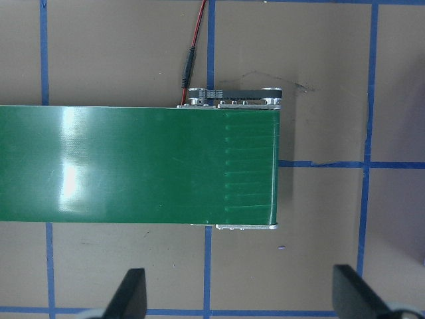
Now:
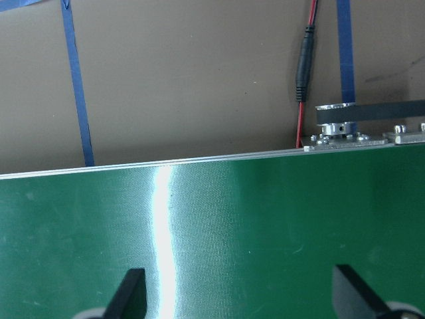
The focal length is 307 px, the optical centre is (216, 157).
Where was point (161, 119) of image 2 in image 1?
[100, 87]
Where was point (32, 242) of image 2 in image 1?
[4, 149]
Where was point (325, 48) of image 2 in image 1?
[199, 60]
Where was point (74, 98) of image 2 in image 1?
[40, 65]
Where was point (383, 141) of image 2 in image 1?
[214, 106]
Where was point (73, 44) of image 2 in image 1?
[45, 31]
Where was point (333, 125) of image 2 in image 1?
[196, 99]
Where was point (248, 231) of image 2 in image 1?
[143, 148]
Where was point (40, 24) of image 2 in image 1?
[22, 13]
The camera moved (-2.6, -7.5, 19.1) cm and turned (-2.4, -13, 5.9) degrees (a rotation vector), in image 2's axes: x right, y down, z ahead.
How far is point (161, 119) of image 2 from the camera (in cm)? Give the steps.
In image 1: (100, 87)
Lens distortion: small
With the camera's turn undone = (100, 87) rotated by (2.4, 13, -5.9) degrees = (167, 86)
Parallax in y = 86 − 119 = -33 px
Pixels from centre = 86 − 157 = -71 px
Depth = (focal length × move down − pixels from centre × move ahead) / parallax = (307 × (-7.5) − (-71) × 19.1) / (-33) = (-2302.5 − (-1356.1)) / (-33) = -946.4 / (-33) = 28.7 cm
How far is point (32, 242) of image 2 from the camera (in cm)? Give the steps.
In image 1: (4, 149)
Lens distortion: small
With the camera's turn undone = (4, 149) rotated by (2.4, 13, -5.9) degrees = (94, 154)
Parallax in y = 154 − 242 = -88 px
Pixels from centre = 154 − 157 = -3 px
Depth = (focal length × move down − pixels from centre × move ahead) / parallax = (307 × (-7.5) − (-3) × 19.1) / (-88) = (-2302.5 − (-57.3)) / (-88) = -2245.2 / (-88) = 25.5 cm
